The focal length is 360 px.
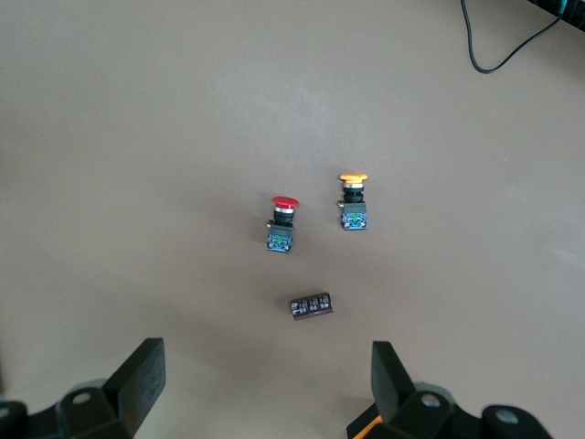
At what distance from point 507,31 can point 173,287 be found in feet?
2.025

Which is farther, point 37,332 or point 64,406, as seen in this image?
point 37,332

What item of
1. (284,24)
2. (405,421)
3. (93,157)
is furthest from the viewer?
(93,157)

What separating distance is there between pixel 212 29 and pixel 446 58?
333 mm

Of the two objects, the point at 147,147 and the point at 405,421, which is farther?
the point at 147,147

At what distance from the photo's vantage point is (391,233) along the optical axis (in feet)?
1.769

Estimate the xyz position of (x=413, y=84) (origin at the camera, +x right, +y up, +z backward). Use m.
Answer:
(0.170, 0.195, -0.503)

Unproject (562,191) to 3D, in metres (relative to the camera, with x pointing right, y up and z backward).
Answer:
(0.401, 0.044, -0.525)

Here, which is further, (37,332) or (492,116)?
(37,332)

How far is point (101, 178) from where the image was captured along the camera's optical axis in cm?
53.1

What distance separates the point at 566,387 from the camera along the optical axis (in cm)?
57.8

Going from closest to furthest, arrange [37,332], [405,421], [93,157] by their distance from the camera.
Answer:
[405,421] → [93,157] → [37,332]

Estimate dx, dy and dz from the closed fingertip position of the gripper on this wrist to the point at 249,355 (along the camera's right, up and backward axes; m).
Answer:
(-0.064, -0.159, -0.410)

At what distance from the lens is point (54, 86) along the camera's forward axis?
51.0cm

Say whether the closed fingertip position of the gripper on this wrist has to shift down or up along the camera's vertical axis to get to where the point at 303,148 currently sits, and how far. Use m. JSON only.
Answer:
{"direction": "up", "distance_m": 0.166}

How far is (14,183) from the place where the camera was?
1.751 ft

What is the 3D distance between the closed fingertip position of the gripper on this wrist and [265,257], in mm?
386

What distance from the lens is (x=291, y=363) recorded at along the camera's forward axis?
57.6 centimetres

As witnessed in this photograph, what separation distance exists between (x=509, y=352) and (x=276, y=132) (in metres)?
0.511

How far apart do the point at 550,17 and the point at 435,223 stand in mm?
322

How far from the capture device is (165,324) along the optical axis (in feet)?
1.859

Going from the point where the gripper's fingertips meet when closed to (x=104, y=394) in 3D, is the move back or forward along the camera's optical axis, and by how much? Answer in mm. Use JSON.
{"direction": "back", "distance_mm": 51}

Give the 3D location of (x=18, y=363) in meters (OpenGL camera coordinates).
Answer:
(-0.457, -0.236, -0.580)

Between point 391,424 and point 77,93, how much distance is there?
59.2cm

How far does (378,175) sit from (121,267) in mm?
423

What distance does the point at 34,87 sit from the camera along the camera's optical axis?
510 millimetres

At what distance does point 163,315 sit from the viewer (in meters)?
0.565
